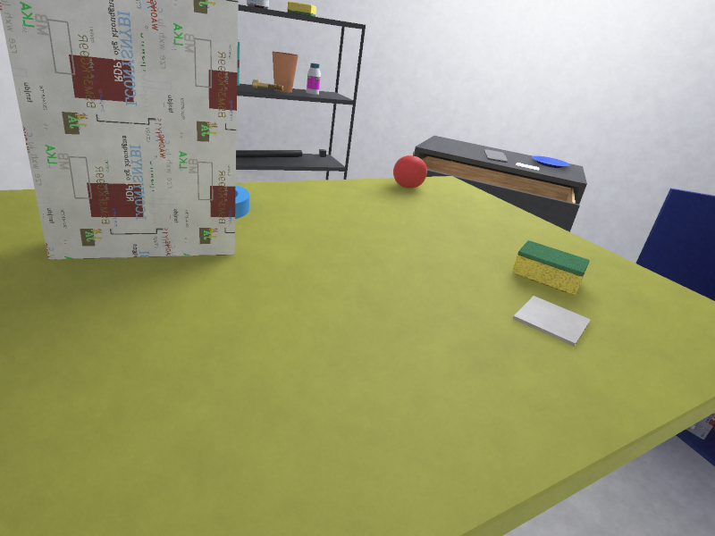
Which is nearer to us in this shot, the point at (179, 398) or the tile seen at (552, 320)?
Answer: the point at (179, 398)
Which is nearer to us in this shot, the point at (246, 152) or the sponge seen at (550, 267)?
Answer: the sponge seen at (550, 267)
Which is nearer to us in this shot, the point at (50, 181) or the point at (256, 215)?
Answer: the point at (50, 181)
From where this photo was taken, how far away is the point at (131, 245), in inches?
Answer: 20.6 inches
